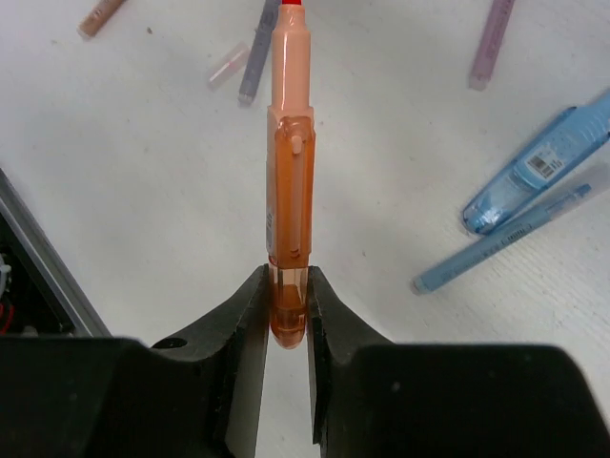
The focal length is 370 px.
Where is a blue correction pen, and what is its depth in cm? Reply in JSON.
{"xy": [579, 131], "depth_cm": 19.5}
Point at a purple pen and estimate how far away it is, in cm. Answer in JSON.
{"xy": [497, 24], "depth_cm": 21.7}
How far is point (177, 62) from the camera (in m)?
0.31
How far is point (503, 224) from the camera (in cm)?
21.2
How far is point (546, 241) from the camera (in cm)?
20.9
